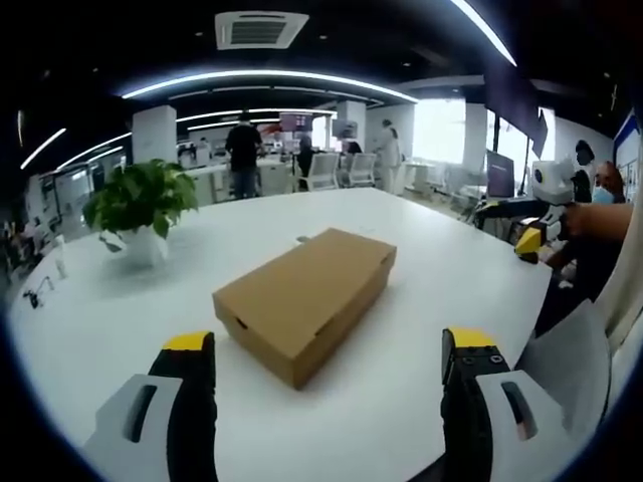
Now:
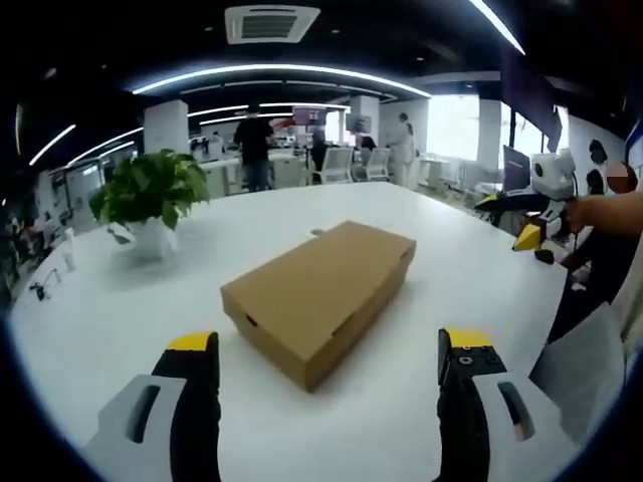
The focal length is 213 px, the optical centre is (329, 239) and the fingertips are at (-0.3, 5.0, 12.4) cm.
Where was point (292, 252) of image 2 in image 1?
[278, 259]
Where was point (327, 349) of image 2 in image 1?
[310, 350]
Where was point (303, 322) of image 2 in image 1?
[289, 324]
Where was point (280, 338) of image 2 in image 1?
[269, 340]
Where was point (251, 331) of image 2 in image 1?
[241, 334]
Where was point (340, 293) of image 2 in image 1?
[322, 297]
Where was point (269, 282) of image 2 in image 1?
[257, 288]
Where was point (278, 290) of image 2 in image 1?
[266, 295]
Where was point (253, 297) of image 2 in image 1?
[242, 303]
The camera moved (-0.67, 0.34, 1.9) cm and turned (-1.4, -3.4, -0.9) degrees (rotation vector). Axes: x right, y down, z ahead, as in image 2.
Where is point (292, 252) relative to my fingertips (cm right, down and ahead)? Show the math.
Match in image 1: (278, 259)
Lens distortion: small
Corrected for the turn = (278, 259) rotated by (1.4, 3.4, 0.9) degrees = (291, 253)
Shift in x = 291 - 292 = -1 px, too small to triangulate
Estimated depth ≈ 33.0 cm
Right of the camera = (x - centre x) * depth / focal length = (292 - 329) * 33.0 / 213 = -5.7 cm
Down from the camera = (y - centre y) * depth / focal length = (252 - 239) * 33.0 / 213 = 2.0 cm
Offset = (right, down, depth) - fingertips = (-5.7, 2.0, 33.0) - (-0.3, 5.0, 12.4) = (-5.4, -3.0, 20.6) cm
Between the fingers? no
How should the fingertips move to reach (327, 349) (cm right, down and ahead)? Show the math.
Match in image 1: (310, 350)
Lens distortion: small
Corrected for the turn = (310, 350) rotated by (1.4, 3.4, 0.9) degrees = (321, 343)
Shift in x = 321 - 327 = -6 px, too small to triangulate
Estimated depth ≈ 19.1 cm
Right of the camera ≈ -0.2 cm
Down from the camera ≈ 11.0 cm
Offset = (right, down, depth) - fingertips = (-0.2, 11.0, 19.1) - (-0.3, 5.0, 12.4) = (0.1, 6.0, 6.7) cm
Between the fingers? no
